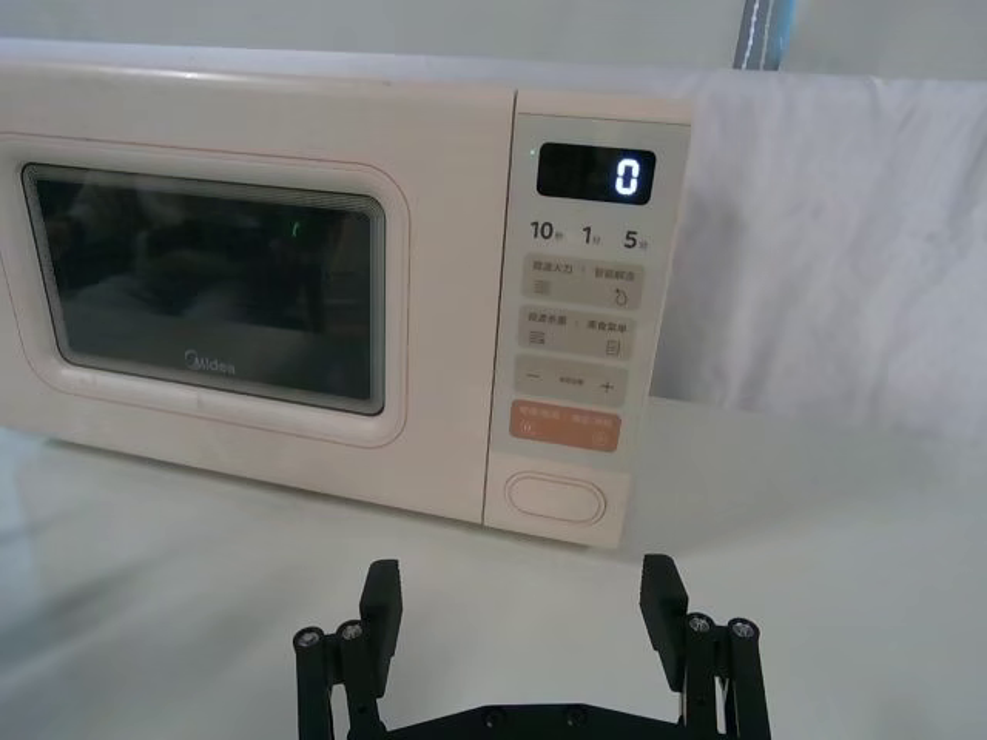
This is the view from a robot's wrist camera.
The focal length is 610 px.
The estimated length of the button is 5.8 cm.
The estimated depth of the button from the camera is 34.5 cm.
